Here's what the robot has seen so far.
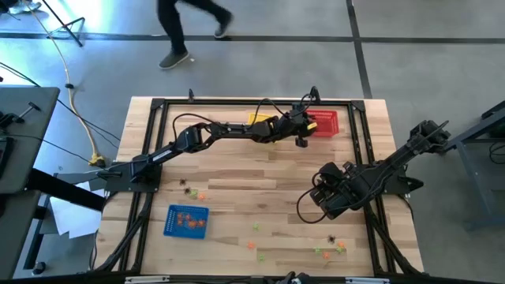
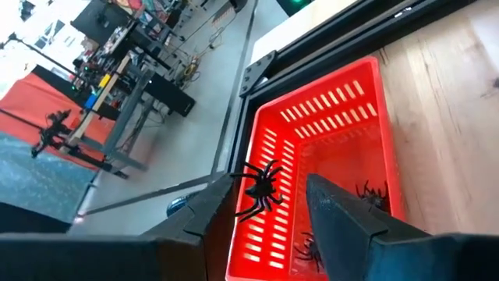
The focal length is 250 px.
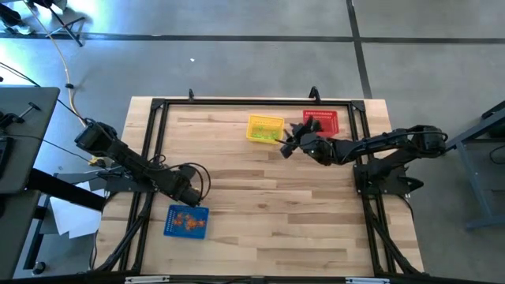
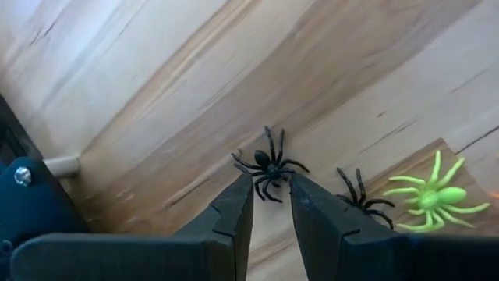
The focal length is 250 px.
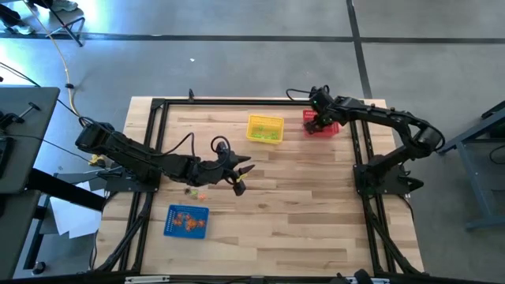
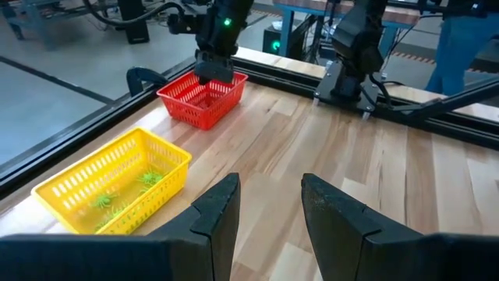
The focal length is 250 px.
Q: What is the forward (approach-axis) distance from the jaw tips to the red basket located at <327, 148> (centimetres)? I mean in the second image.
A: 12.3 cm
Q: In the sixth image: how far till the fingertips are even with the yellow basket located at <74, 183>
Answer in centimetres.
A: 18.6 cm
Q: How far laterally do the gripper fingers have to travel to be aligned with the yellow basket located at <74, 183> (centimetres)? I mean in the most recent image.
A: 23.7 cm left
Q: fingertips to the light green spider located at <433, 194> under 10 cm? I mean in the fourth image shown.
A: yes
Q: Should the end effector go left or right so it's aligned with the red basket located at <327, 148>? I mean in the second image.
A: right
